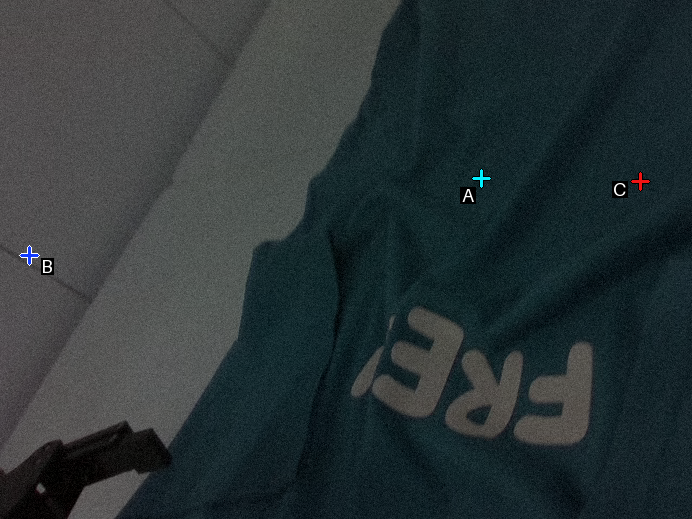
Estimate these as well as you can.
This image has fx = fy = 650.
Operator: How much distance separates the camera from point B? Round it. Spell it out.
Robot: Thirty-two inches.
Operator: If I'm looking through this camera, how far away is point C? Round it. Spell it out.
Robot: Thirteen inches.
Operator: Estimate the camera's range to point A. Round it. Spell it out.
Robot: Seventeen inches.
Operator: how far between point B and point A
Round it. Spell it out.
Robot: Twenty-four inches.
